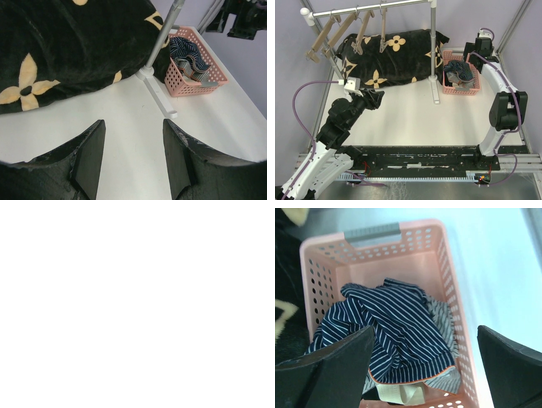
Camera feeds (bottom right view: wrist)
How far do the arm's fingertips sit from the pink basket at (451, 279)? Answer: 12.9 cm.
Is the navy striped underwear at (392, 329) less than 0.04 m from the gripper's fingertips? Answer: no
